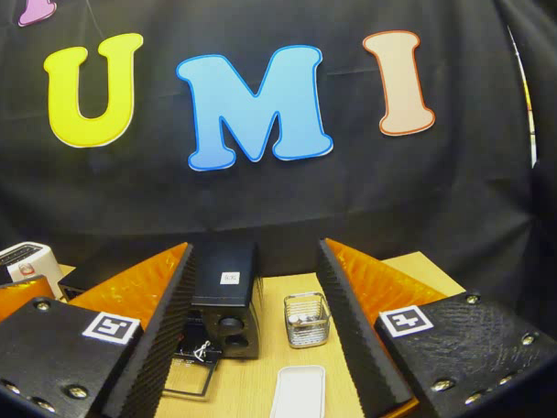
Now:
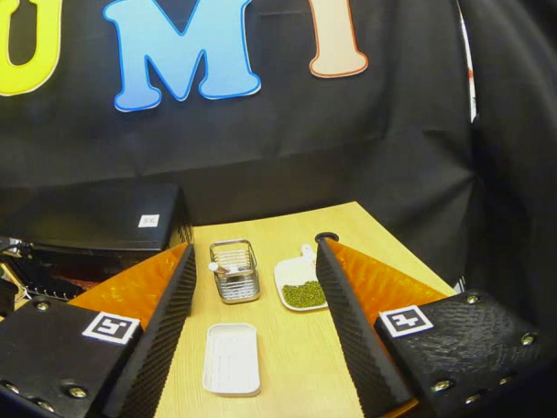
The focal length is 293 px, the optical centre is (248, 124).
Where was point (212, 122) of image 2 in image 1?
[285, 181]
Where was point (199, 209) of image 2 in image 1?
[271, 263]
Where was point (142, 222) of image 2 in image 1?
[223, 279]
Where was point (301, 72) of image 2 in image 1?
[372, 131]
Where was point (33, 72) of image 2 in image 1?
[105, 127]
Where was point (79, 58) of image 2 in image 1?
[151, 114]
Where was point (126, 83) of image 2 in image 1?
[201, 144]
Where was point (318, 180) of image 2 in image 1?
[386, 234]
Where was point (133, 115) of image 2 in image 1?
[207, 174]
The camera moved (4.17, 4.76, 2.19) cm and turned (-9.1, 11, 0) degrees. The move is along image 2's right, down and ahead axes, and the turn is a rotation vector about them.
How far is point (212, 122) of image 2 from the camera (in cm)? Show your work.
In image 1: (285, 181)
Lens distortion: too large to triangulate
Estimated depth ~ 67.0 cm
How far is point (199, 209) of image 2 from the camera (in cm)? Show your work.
In image 1: (271, 263)
Lens distortion: too large to triangulate
Estimated depth ~ 68.7 cm
